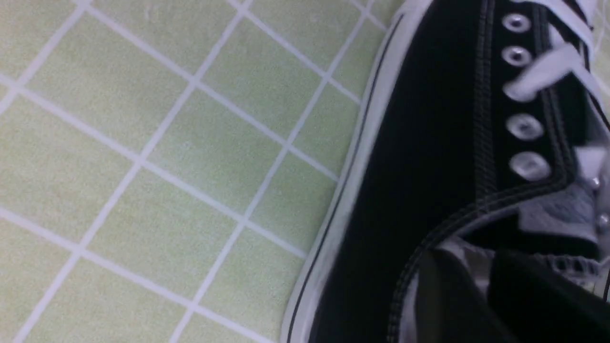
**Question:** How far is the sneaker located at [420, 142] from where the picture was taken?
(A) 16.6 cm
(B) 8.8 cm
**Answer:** (A)

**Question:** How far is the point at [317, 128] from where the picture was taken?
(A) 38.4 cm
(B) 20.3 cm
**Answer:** (B)

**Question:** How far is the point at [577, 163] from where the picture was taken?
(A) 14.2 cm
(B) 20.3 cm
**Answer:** (A)

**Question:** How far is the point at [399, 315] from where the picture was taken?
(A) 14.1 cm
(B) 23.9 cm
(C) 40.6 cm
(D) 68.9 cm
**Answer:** (A)

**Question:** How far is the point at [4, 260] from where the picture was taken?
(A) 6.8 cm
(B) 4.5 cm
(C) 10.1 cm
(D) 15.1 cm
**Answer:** (D)

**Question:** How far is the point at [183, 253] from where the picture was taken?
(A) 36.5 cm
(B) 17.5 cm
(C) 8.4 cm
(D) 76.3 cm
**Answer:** (B)

